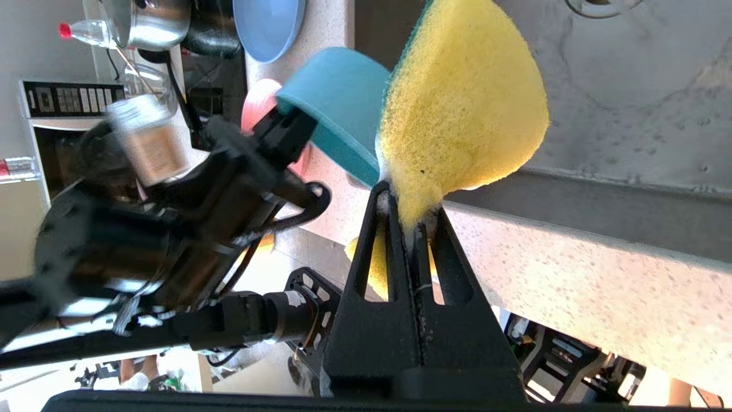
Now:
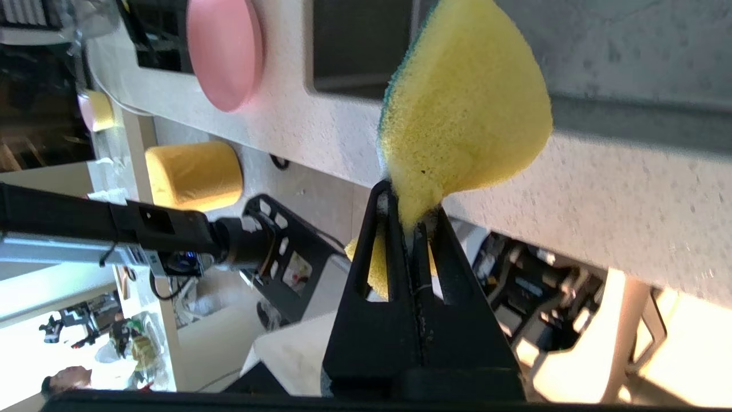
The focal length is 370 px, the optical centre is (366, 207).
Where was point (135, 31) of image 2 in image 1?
[190, 117]
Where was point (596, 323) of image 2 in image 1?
[642, 388]
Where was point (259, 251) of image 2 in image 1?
[304, 324]
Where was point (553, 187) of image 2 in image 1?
[585, 285]
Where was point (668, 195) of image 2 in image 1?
[695, 301]
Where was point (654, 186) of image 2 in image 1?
[680, 292]
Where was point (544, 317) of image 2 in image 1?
[587, 379]
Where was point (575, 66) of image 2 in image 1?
[596, 154]
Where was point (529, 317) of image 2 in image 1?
[571, 381]
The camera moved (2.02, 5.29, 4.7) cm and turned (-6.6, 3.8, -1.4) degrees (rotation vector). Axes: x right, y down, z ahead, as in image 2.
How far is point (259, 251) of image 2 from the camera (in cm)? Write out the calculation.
In image 1: (304, 324)
Lens distortion: small
With the camera's turn undone = (304, 324) rotated by (6.6, -3.8, 1.4) degrees = (278, 278)
Shift in y = 278 - 251 = 27 px
Pixels from centre = 278 - 207 = 71 px
Depth = (focal length × move down - pixels from centre × move ahead) / shift = (370 × 5.29 - 71 × 4.7) / 27 = (1957.3 - 333.7) / 27 = 1623.6 / 27 = 60.1 cm
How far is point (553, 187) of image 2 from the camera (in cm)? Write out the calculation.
In image 1: (585, 285)
Lens distortion: small
With the camera's turn undone = (585, 285) rotated by (6.6, -3.8, 1.4) degrees = (548, 244)
Shift in y = 244 - 187 = 57 px
Pixels from centre = 244 - 207 = 37 px
Depth = (focal length × move down - pixels from centre × move ahead) / shift = (370 × 5.29 - 37 × 4.7) / 57 = (1957.3 - 173.9) / 57 = 1783.4 / 57 = 31.3 cm
